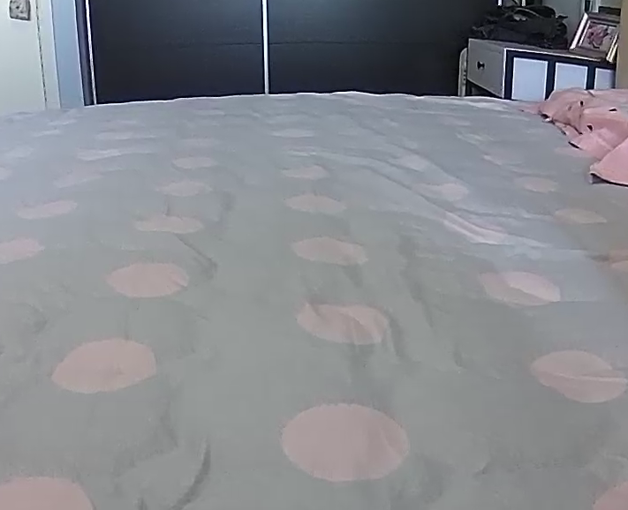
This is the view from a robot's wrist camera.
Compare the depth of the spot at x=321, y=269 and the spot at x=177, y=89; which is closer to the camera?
Closer: the spot at x=321, y=269
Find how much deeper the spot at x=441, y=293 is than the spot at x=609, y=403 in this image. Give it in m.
Approximately 0.155 m.
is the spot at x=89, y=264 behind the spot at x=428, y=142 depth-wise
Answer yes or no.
No.
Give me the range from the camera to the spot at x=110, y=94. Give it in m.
2.551 m from the camera.
